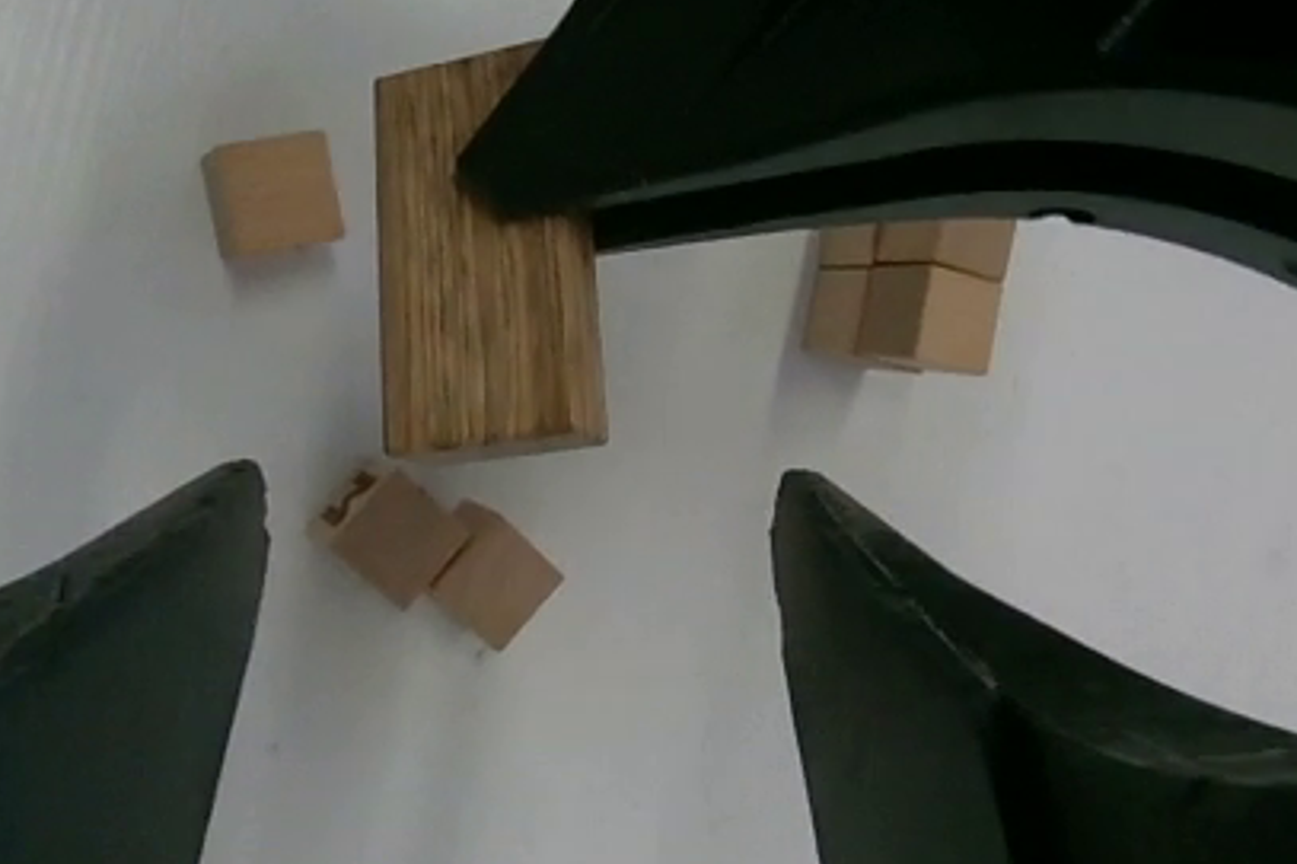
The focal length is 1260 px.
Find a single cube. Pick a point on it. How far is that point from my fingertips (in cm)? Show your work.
Where the fingertips would meet: at (516, 494), depth ≈ 14.9 cm
Single cube: at (275, 196), depth ≈ 33.2 cm
Forward = object depth - fingertip depth = 33.2 - 14.9 = 18.3 cm
Right of the fingertips ≈ -7.0 cm
Down from the fingertips ≈ -5.6 cm
Total distance = sqrt(forward^2 + right^2 + down^2) = sqrt(18.3^2 + (-7.0)^2 + (-5.6)^2) = 20.4 cm
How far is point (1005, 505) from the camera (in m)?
0.475
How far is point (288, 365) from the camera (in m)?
0.364
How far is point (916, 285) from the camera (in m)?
0.386
